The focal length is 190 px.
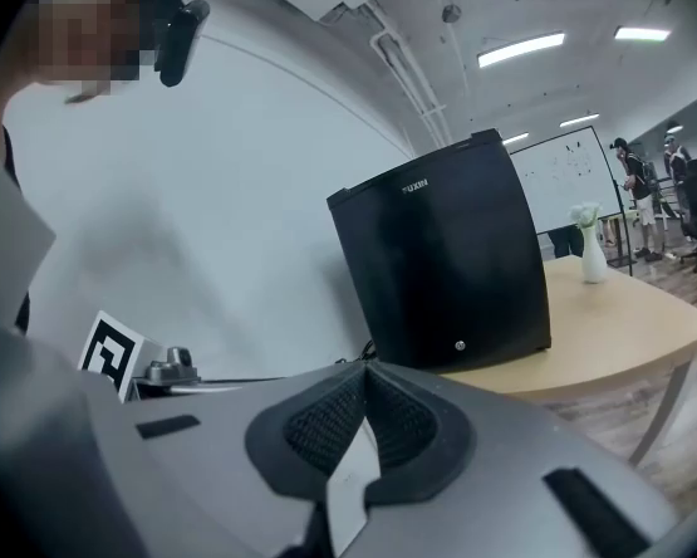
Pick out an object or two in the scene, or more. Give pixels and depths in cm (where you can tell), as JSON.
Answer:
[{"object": "white vase", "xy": [592, 251]}, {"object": "small round lock", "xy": [460, 347], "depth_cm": 36.9}]

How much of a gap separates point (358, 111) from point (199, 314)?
1.757 metres

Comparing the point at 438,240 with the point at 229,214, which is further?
the point at 229,214

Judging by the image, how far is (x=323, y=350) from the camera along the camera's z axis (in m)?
0.583

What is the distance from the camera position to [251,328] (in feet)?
1.451

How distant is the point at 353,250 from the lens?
439 mm

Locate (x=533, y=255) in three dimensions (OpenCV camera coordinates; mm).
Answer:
(356, -41, 270)

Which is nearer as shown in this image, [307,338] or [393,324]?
[393,324]

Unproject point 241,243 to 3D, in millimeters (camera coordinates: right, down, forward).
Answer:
(-283, -91, 467)

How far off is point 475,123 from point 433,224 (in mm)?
5723

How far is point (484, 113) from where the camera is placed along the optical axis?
2.925 metres

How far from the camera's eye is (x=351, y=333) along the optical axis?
27.09 inches

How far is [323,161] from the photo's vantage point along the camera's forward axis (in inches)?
31.24

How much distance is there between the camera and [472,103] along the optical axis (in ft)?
8.591

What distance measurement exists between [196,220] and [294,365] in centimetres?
44.7

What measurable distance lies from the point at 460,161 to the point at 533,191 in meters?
2.112

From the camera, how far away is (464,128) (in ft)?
11.722

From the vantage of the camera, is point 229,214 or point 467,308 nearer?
point 467,308
